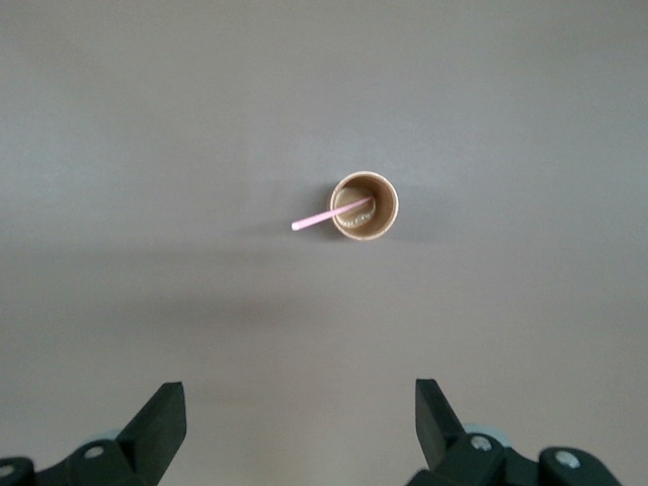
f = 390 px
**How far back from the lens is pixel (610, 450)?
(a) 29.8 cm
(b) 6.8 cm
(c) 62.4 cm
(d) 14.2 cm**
c

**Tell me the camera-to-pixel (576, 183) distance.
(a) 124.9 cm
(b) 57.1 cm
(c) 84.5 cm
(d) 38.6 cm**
b

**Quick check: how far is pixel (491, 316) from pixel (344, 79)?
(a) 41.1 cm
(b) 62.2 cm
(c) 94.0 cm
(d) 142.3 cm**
a

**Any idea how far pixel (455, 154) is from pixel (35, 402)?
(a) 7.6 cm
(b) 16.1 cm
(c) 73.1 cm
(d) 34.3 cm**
c

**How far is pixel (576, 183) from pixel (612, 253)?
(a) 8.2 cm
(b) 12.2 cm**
b

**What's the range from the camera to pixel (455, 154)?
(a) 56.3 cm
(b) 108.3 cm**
a

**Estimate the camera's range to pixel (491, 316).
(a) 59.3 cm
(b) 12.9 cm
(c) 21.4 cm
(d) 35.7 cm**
a

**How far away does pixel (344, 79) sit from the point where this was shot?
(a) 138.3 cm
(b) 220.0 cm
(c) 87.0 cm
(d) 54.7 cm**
d

